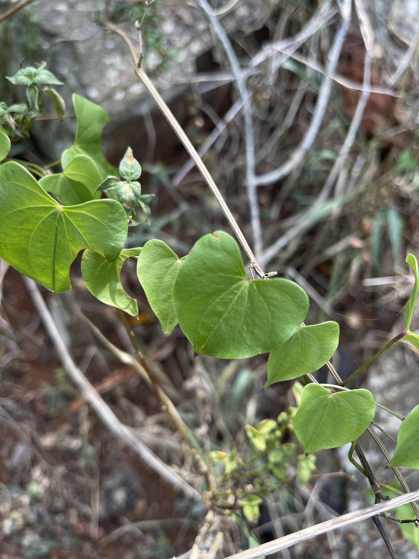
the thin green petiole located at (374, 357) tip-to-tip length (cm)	3.7
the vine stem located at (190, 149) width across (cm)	0.4
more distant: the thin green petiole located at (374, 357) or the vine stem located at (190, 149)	vine stem
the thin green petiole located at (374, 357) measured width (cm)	0.2
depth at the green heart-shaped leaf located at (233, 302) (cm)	21.7
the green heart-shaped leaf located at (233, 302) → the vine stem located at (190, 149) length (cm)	9.8
